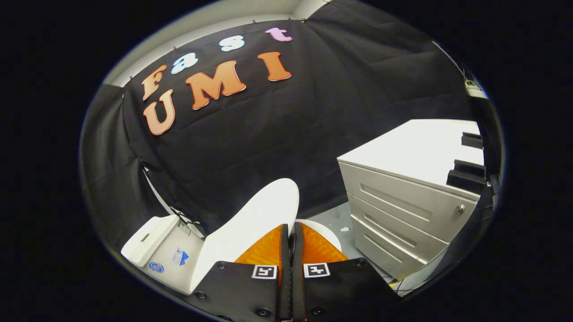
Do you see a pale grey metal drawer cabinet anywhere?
yes
